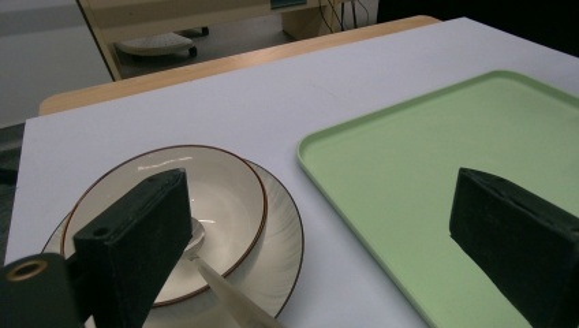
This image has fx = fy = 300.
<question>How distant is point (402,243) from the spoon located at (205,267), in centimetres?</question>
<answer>15.8</answer>
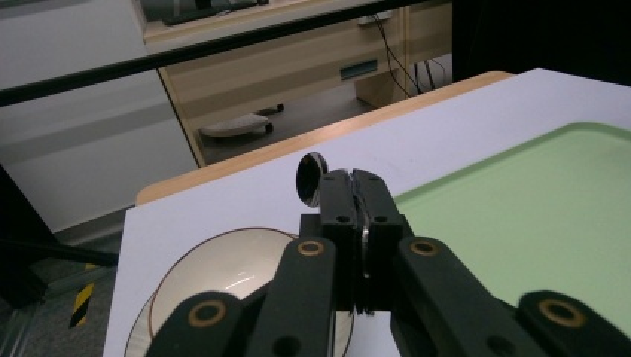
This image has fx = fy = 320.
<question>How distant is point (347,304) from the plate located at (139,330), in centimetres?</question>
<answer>24.4</answer>
